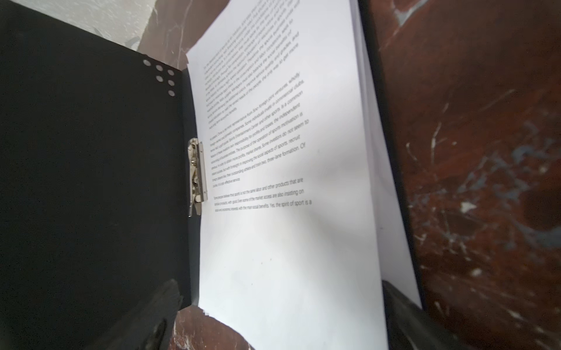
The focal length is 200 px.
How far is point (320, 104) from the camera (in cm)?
12.1
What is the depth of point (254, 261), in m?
0.162
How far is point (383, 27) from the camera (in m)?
0.104
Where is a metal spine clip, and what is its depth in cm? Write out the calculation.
Position in the image: (197, 191)
Edge pixels: (196, 138), (197, 214)
Apparent size = sqrt((197 - 196)**2 + (214 - 138)**2) = 76 px
True size ~ 8.7 cm
Distance = focal length * true size / apparent size = 200 * 8.7 / 76 = 22.9 cm
